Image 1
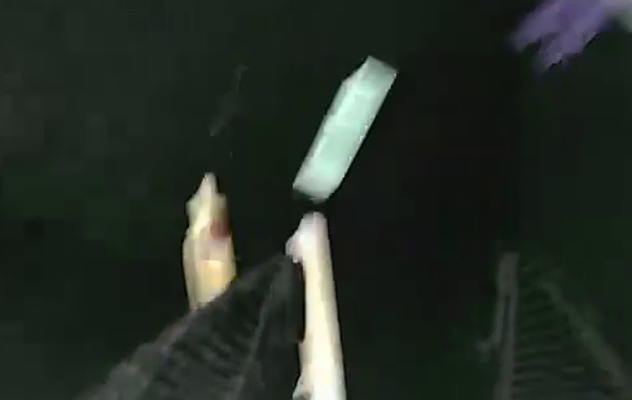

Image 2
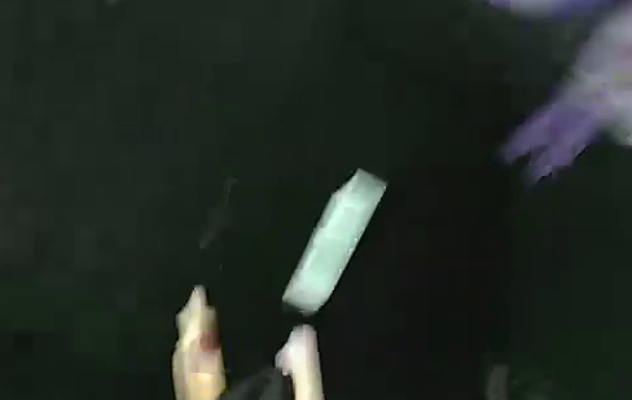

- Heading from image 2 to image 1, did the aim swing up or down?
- Down
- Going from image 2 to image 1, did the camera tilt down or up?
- Down
